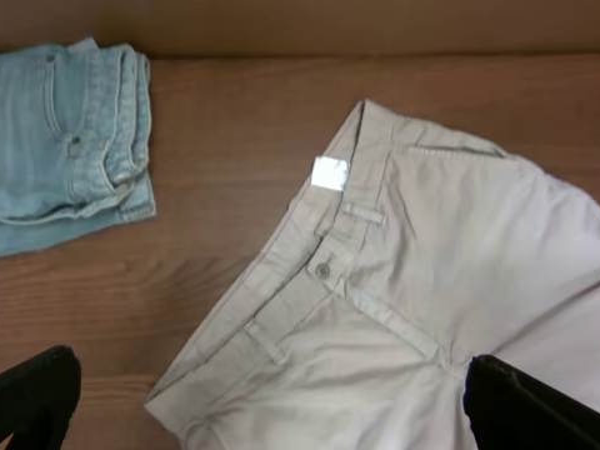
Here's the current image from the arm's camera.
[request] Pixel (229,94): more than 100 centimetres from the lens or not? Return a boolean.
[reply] false
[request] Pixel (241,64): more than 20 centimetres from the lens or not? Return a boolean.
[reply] true
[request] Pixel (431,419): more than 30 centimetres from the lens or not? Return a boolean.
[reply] true
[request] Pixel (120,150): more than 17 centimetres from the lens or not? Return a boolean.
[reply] true
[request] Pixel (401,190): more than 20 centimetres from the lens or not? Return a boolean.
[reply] true
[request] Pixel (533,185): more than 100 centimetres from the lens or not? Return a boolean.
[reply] false
